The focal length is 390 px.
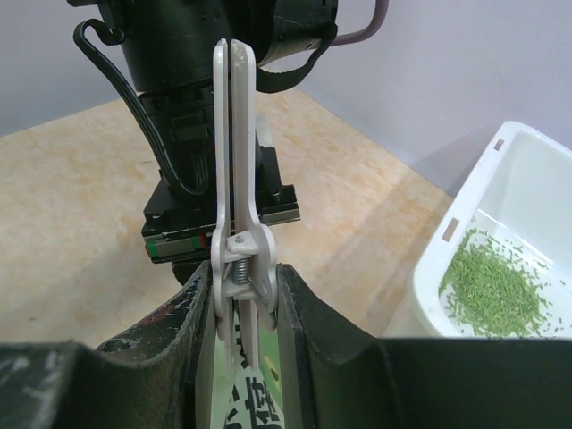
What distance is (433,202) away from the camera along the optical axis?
624mm

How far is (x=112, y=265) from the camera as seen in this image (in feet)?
1.259

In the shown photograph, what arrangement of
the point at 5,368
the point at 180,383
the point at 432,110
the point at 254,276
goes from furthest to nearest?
the point at 432,110
the point at 254,276
the point at 180,383
the point at 5,368

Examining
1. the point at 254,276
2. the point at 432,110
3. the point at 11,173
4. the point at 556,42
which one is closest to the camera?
the point at 254,276

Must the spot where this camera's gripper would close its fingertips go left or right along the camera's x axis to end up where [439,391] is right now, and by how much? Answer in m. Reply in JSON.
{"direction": "right", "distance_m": 0.026}

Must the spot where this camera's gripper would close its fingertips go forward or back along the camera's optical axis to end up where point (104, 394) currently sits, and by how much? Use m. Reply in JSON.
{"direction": "back", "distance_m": 0.109}

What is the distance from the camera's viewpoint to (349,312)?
43.9 cm

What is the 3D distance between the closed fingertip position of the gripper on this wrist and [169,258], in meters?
0.063

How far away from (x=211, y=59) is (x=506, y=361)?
171mm

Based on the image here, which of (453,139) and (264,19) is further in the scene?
(453,139)

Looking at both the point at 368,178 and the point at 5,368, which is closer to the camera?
the point at 5,368

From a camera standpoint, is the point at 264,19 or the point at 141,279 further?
the point at 141,279

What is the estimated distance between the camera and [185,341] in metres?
0.076

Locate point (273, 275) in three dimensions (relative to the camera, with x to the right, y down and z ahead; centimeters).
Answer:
(-0.4, 2.1, 13.3)

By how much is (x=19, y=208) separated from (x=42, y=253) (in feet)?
0.214

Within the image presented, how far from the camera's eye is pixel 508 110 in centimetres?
57.5

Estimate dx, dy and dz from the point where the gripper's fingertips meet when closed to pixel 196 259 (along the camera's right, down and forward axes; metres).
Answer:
(-0.032, 0.001, 0.045)

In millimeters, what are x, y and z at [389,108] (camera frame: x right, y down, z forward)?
(175, -181, 672)

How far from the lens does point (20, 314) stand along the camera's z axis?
326mm

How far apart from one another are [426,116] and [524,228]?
22.8 centimetres

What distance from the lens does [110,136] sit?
0.500 meters

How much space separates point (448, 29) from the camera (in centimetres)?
56.7

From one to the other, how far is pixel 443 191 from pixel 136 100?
582mm

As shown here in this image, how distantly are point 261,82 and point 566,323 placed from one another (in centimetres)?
55.0

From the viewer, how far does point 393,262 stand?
1.681 feet

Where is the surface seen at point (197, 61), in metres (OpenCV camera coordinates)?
(-0.040, -0.069, 0.172)

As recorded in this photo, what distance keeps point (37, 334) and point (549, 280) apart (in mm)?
653
